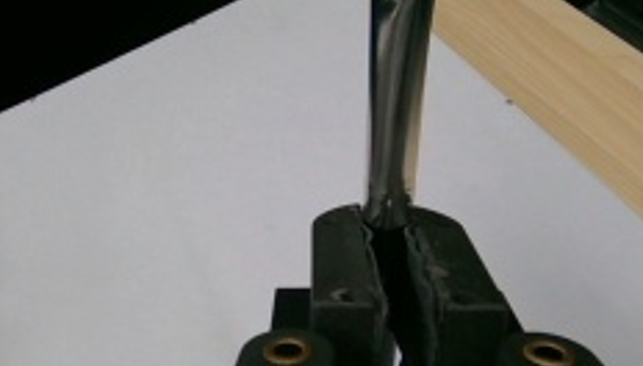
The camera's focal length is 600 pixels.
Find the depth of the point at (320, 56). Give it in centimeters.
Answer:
39.2 centimeters
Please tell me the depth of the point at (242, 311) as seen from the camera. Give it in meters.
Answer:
0.286 meters
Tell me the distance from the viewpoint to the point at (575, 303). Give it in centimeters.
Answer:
25.5 centimeters
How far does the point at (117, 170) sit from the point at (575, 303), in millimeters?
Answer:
263 millimeters
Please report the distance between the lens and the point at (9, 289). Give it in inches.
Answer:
12.8 inches
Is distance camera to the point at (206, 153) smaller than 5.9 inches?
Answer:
no
